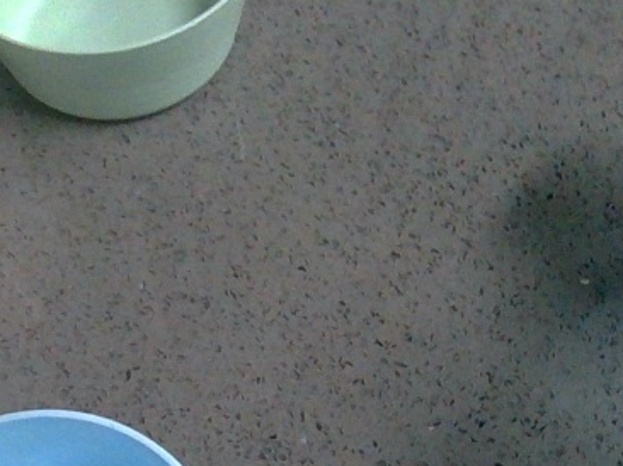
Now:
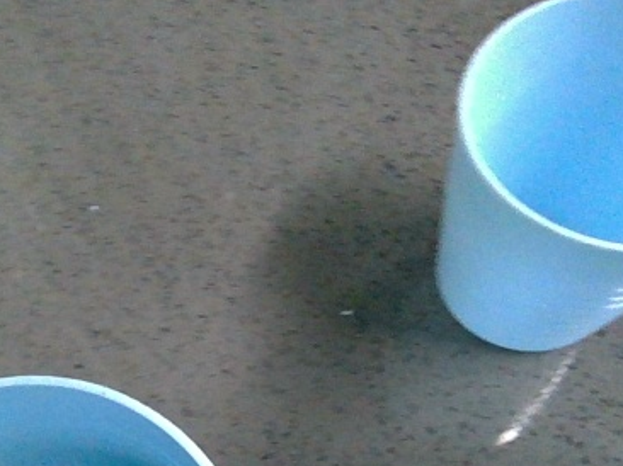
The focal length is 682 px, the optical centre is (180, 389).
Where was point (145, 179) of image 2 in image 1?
[394, 110]
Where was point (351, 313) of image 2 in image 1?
[589, 283]
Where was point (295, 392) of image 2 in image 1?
[522, 343]
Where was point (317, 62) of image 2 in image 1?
[586, 41]
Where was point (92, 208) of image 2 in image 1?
[336, 125]
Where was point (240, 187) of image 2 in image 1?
[491, 140]
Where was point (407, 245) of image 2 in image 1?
out of view
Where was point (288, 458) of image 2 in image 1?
[507, 404]
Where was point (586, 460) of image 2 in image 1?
out of view
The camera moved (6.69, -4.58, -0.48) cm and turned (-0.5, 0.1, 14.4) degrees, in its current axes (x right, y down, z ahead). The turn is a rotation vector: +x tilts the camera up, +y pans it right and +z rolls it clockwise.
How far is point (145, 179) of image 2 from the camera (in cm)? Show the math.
In image 1: (394, 110)
Lens distortion: small
With the camera's turn undone = (394, 110) rotated by (0.5, -0.1, -14.4) degrees = (316, 59)
Parallax in x = 316 − 145 = 171 px
Pixels from centre = 316 − 180 = 136 px
Depth = (focal length × move right − pixels from centre × move ahead) / parallax = (682 × 6.69 − 136 × (-0.48)) / 171 = (4562.58 − (-65.28)) / 171 = 4627.86 / 171 = 27.1 cm
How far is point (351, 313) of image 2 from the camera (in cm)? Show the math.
In image 1: (589, 283)
Lens distortion: small
With the camera's turn undone = (589, 283) rotated by (0.5, -0.1, -14.4) degrees = (548, 179)
Parallax in x = 548 − 351 = 197 px
Pixels from centre = 548 − 180 = 368 px
Depth = (focal length × move right − pixels from centre × move ahead) / parallax = (682 × 6.69 − 368 × (-0.48)) / 197 = (4562.58 − (-176.64)) / 197 = 4739.22 / 197 = 24.1 cm
